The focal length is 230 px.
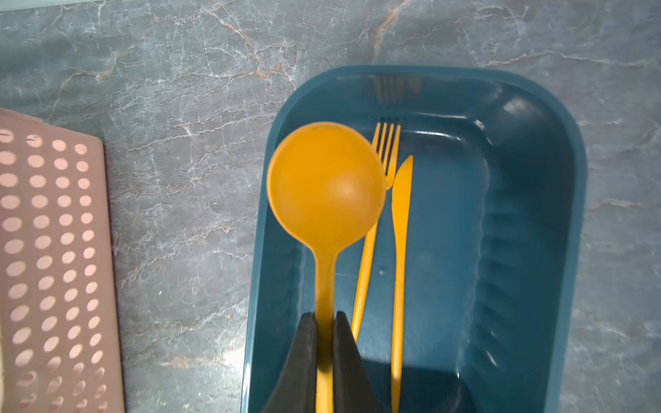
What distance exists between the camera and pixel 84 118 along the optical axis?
236mm

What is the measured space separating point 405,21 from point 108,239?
32.9 cm

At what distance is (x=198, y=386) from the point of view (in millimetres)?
220

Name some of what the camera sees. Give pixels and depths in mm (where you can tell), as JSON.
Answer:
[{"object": "dark blue tray", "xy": [572, 179], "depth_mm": 112}, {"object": "orange spoon", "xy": [325, 186], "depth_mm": 78}, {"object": "fork", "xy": [384, 150]}]

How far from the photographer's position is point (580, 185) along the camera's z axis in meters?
0.11

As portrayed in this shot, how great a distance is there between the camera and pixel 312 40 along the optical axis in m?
0.20

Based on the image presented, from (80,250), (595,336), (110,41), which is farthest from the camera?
(110,41)

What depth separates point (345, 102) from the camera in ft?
0.49

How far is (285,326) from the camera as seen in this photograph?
7.35 inches

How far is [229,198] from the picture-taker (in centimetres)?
21.3

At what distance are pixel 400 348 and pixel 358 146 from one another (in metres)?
0.17

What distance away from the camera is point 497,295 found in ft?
0.51

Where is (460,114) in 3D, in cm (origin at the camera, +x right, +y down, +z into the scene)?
(8.8, -5.1, 15.0)

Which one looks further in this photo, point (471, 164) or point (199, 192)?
point (199, 192)

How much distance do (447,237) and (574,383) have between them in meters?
0.13

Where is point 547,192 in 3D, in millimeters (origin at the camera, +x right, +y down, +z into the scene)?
(121, -3, 125)

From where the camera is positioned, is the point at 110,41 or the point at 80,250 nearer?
the point at 80,250

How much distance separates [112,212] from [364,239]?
25.0 centimetres
